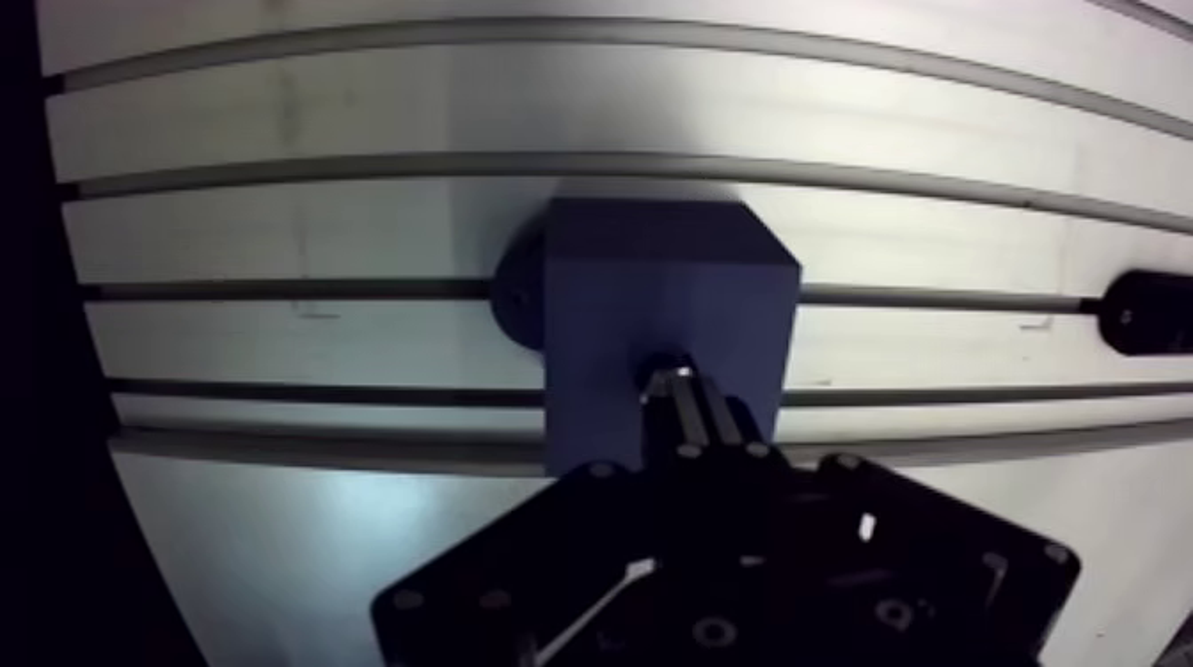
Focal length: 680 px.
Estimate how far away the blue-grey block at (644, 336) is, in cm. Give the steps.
Real size ≈ 7.3 cm
Edges: (545, 336), (789, 336)
Apparent size = 789 - 545 = 244 px
Distance = focal length * real size / apparent size = 680 * 7.3 / 244 = 20.3 cm
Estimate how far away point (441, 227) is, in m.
0.26
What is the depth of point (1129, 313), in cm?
25.6
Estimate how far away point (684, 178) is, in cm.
24.8
